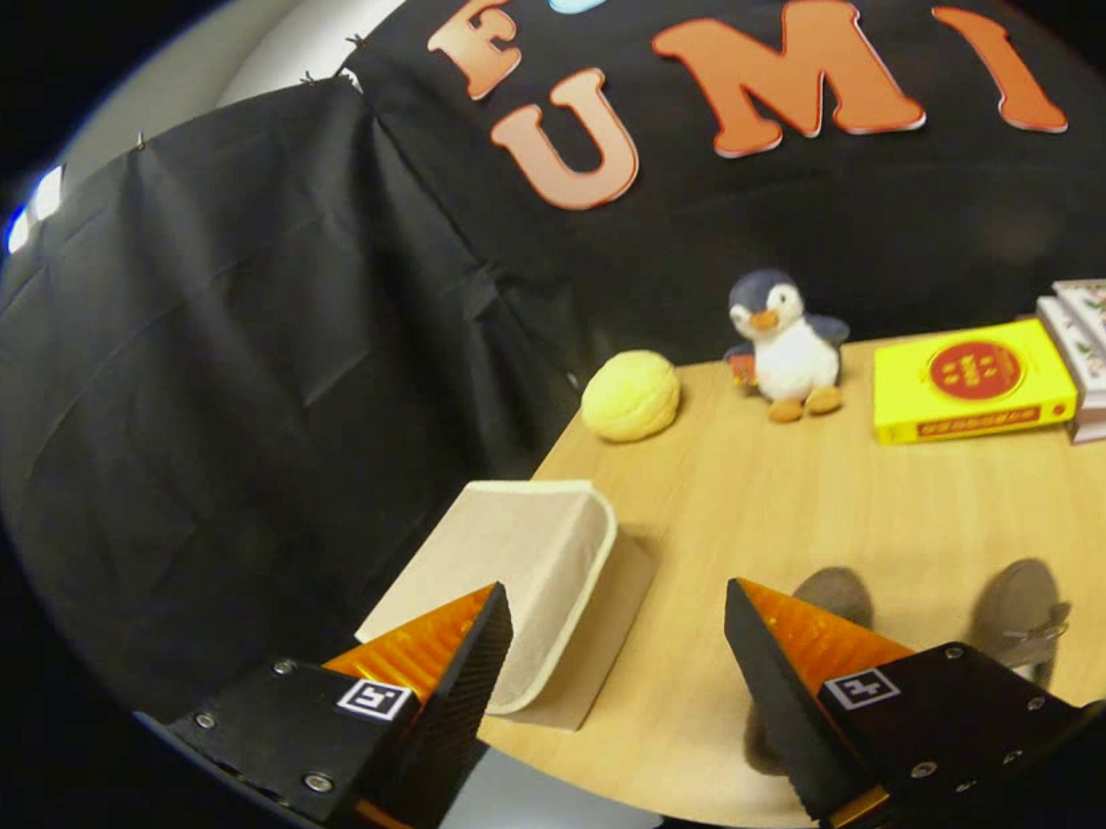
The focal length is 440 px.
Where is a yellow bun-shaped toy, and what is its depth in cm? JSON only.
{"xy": [630, 402], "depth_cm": 66.2}
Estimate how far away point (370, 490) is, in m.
0.826
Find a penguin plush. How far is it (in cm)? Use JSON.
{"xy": [795, 338], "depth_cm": 53.9}
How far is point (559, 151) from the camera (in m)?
0.721
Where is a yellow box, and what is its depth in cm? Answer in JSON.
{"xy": [973, 382], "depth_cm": 39.0}
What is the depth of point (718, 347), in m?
0.885
